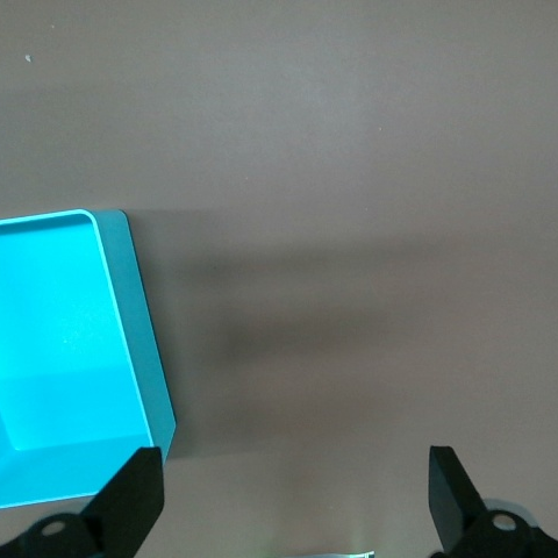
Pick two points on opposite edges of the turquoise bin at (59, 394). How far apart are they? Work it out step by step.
Physical size ≈ 33.6 cm
Opposite edges: (29, 217), (67, 498)
Size in the image = √((67 − 29)² + (498 − 217)²) = 284 px
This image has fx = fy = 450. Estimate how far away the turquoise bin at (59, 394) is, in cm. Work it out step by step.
Distance = focal length × physical size / size in the image = 450 × 33.6 / 284 = 53.2 cm
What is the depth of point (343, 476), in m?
0.642
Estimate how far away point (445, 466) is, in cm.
13.2
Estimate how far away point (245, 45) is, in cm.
48.9
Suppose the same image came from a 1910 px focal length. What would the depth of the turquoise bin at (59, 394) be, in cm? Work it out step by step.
Distance = focal length × physical size / size in the image = 1910 × 33.6 / 284 = 226.0 cm
